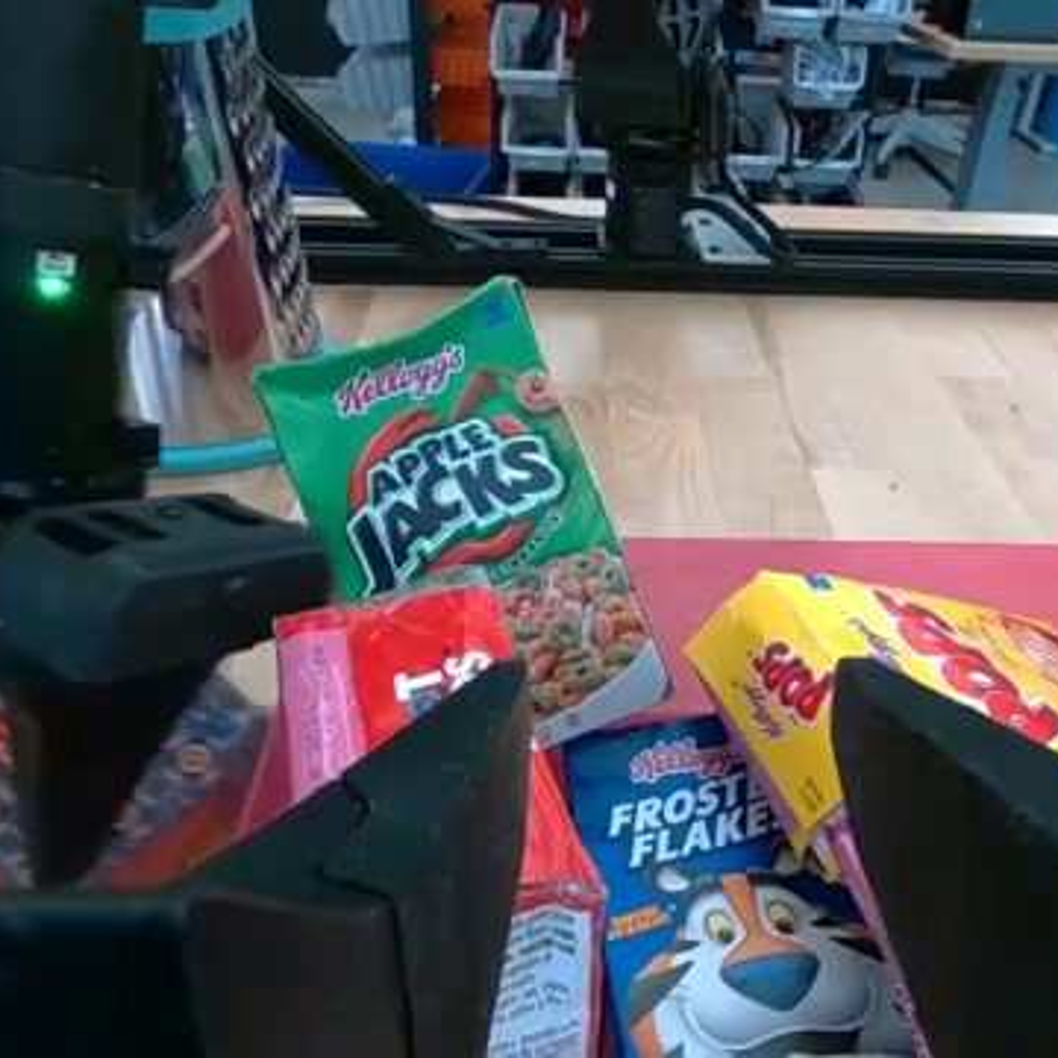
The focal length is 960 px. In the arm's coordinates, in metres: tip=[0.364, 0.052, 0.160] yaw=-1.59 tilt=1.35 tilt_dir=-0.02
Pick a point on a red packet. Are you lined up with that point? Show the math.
Red packet: at (412, 677)
Going straight down, the gripper lands: below the picture
Error right in the picture ≈ -0.040 m
Error up in the picture ≈ 0.042 m
Picture right, in the arm's axes = (cos(yaw), sin(yaw)) = (cos(-1.59), sin(-1.59)) = (-0.019, -1.000)
Picture up, in the arm's axes = (-sin(yaw), cos(yaw)) = (1.000, -0.019)
Move = error right * picture right + error up * picture up = -0.040 * (-0.019, -1.000) + 0.042 * (1.000, -0.019) = (0.043, 0.039) m
Goal = tip + move = (0.364, 0.052) + (0.043, 0.039) = (0.407, 0.091) m
Distance to move = sqrt(0.043^2 + 0.039^2) = 0.058 m
Lined up (within 0.02 m)? 0.058 >= 0.02, so no
